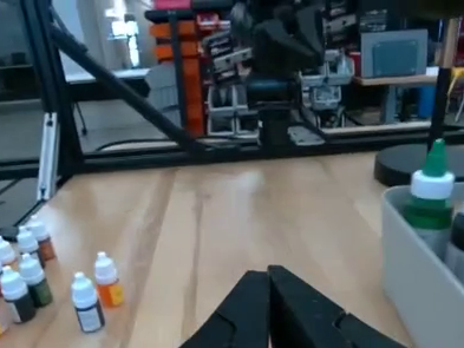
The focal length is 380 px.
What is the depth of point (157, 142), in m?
0.760
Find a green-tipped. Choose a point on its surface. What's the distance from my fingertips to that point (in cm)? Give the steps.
Where the fingertips would meet: pixel (266, 279), depth ≈ 10.9 cm
Green-tipped: pixel (433, 170), depth ≈ 27.1 cm
Ahead = object depth - fingertip depth = 27.1 - 10.9 = 16.2 cm
Right of the fingertips ≈ 13.5 cm
Down from the fingertips ≈ -5.0 cm
Distance = sqrt(ahead^2 + right^2 + down^2) = sqrt(16.2^2 + 13.5^2 + (-5.0)^2) = 21.7 cm
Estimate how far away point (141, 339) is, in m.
0.285
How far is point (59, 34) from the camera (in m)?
0.570
